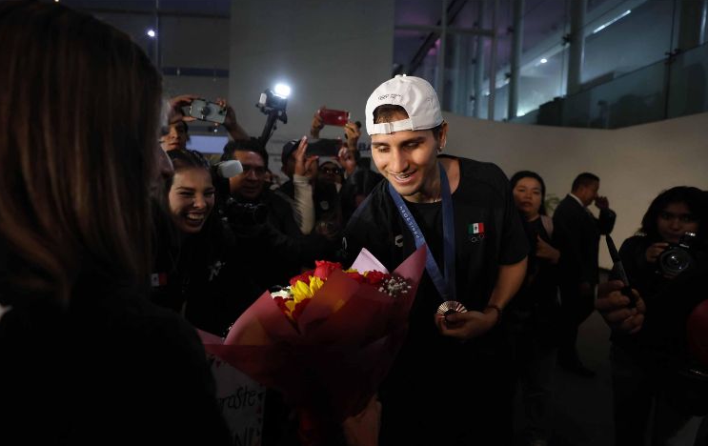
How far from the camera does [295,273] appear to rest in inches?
97.2

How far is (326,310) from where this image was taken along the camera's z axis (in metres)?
0.94

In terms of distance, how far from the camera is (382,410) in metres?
1.74

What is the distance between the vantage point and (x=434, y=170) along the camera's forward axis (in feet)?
5.50

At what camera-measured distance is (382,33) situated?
6072 millimetres

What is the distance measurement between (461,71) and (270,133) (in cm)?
270

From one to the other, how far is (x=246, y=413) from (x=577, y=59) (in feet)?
13.7

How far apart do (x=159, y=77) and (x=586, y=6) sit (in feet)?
21.5

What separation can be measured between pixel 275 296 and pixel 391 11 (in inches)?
241

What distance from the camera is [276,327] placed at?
3.07ft

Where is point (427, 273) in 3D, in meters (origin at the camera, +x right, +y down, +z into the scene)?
(0.26, 0.18, 1.66)

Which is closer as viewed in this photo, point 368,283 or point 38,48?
point 38,48

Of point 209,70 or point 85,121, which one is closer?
point 85,121

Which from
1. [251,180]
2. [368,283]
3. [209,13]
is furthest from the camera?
[209,13]

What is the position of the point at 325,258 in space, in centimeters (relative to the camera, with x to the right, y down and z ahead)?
(-14, 17, 222)

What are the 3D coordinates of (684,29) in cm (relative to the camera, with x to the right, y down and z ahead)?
(124, -73, 174)

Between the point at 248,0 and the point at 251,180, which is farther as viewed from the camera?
the point at 248,0

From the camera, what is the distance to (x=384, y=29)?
6.19 m

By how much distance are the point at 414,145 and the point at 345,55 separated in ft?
14.8

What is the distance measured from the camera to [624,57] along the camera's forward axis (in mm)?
2598

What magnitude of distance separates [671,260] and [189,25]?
318 inches

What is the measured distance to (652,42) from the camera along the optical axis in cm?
216

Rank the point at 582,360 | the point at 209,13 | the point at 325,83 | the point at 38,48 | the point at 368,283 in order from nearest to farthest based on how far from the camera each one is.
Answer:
the point at 38,48 → the point at 368,283 → the point at 582,360 → the point at 325,83 → the point at 209,13
